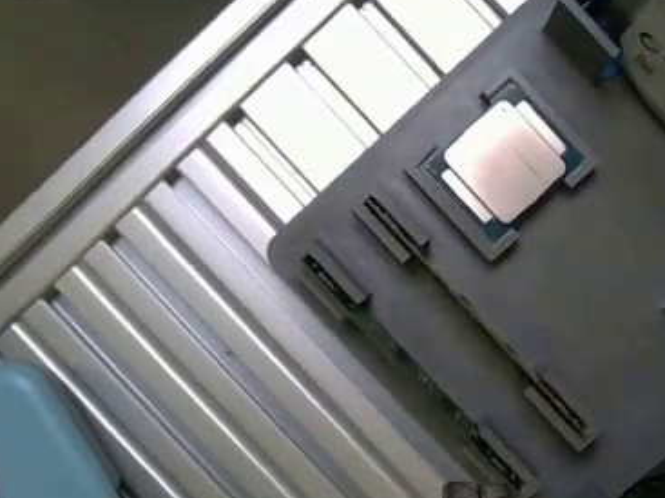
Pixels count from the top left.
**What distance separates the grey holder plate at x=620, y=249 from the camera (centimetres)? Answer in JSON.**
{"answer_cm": 30.8}

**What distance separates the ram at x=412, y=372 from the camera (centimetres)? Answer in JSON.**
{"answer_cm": 31.1}

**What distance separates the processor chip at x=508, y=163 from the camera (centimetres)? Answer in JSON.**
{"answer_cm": 30.2}

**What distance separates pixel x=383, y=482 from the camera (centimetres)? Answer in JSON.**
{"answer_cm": 32.6}

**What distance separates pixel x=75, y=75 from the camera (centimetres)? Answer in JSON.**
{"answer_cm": 124.9}

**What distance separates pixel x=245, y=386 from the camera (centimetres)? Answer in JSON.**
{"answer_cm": 34.0}

